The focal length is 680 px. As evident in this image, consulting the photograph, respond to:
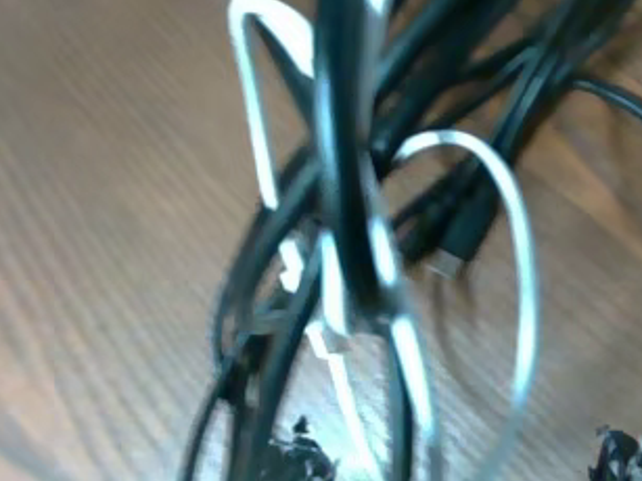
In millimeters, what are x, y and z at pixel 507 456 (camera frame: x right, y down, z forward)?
(54, 63, 189)

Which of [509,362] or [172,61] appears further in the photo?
[172,61]

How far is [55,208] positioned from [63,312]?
0.045m

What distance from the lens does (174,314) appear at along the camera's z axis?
0.843 feet

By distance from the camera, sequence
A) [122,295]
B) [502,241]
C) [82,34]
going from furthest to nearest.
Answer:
[82,34] > [122,295] > [502,241]

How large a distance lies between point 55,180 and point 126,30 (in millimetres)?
70

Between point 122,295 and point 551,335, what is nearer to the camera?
point 551,335

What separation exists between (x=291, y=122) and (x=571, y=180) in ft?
0.349

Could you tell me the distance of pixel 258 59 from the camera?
0.271 m

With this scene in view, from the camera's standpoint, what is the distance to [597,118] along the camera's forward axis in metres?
0.202

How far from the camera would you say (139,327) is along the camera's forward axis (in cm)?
26.3

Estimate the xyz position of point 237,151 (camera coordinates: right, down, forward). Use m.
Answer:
(-0.029, -0.033, 0.263)

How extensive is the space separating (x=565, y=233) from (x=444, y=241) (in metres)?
0.038

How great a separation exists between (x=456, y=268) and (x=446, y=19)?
127 mm

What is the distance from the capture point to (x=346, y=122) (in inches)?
2.85

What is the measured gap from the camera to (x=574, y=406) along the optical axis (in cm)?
18.3

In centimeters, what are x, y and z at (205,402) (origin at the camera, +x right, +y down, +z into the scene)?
(-3.7, 5.5, 23.8)

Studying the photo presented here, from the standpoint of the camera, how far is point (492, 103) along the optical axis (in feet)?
0.721

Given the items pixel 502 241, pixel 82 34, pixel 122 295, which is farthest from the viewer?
pixel 82 34

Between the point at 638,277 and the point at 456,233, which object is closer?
the point at 638,277

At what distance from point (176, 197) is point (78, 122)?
0.066 m

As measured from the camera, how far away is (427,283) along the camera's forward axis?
0.215 m

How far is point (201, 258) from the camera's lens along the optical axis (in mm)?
258
